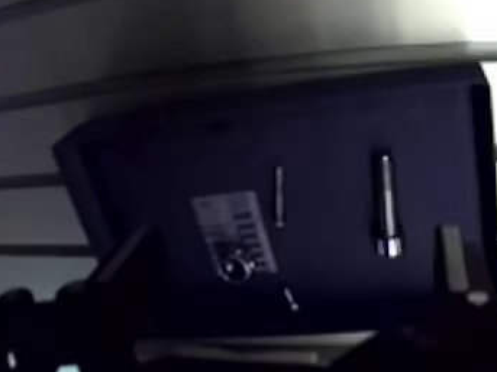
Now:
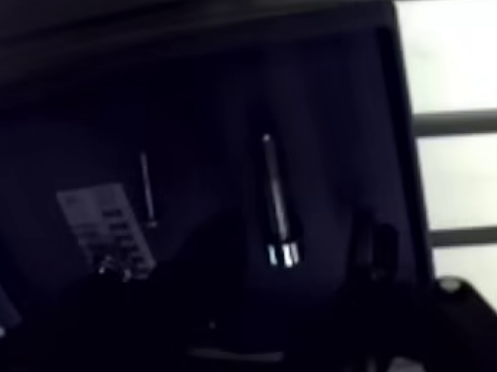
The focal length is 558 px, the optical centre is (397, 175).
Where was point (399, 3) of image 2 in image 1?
[484, 64]
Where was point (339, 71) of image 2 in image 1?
[438, 112]
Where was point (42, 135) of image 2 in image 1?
[186, 150]
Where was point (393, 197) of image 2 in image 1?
[470, 205]
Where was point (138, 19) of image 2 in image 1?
[279, 64]
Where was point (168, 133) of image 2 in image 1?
[301, 153]
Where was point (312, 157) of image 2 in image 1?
[412, 174]
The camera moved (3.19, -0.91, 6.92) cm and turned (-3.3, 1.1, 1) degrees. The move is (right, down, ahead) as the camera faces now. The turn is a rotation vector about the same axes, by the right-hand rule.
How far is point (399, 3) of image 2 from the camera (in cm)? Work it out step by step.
In image 1: (484, 64)
Lens distortion: too large to triangulate
Estimated depth ≈ 17.4 cm
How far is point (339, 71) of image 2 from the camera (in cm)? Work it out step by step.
In image 1: (438, 112)
Lens distortion: small
With the camera's turn undone = (438, 112) rotated by (3.3, -1.1, -1) degrees = (426, 79)
Disparity in x = 426 − 339 = 87 px
Pixels from centre = 426 − 397 = 29 px
Depth = (focal length × move right − pixels from centre × move ahead) ÷ disparity = (558 × 3.19 − 29 × 6.92) ÷ 87 = (1780.02 − 200.68) ÷ 87 = 1579.34 ÷ 87 = 18.2 cm
